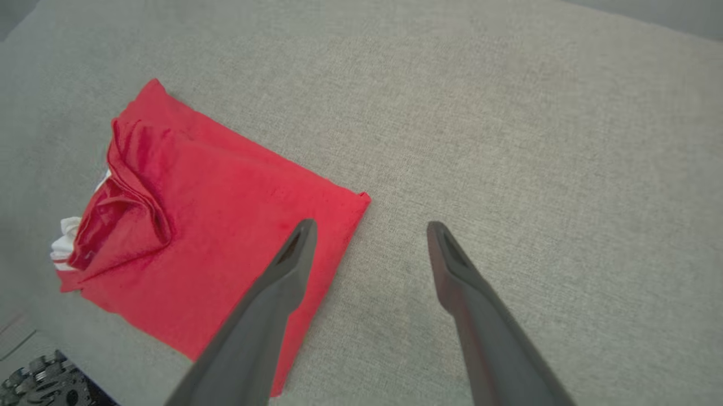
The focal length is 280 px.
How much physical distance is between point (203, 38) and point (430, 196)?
282 millimetres

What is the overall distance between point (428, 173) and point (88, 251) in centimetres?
25.9

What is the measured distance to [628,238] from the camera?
0.581 feet

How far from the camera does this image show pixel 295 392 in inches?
7.28

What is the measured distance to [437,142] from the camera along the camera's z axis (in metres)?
0.213

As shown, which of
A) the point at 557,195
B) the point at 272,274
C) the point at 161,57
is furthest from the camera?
the point at 161,57

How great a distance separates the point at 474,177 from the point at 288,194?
5.38 inches

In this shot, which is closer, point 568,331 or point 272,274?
point 272,274

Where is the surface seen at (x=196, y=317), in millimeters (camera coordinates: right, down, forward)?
(-114, 81, 192)

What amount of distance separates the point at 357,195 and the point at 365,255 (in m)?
0.043

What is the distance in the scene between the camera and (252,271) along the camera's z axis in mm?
195

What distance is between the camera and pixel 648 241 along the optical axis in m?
0.175

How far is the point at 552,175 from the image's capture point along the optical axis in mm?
195

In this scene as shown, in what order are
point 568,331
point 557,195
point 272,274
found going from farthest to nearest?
point 557,195 > point 568,331 > point 272,274

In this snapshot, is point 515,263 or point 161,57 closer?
point 515,263

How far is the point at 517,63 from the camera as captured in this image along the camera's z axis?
230 millimetres

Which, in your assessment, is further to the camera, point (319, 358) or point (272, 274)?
point (319, 358)

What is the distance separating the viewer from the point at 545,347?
0.548ft

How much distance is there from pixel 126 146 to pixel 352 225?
18.4cm

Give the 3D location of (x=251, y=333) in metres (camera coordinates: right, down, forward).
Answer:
(-0.024, 0.030, 0.063)

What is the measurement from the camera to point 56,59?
31.9 cm

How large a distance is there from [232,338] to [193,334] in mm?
169

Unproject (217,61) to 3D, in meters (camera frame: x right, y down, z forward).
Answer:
(-0.138, -0.138, 0.268)
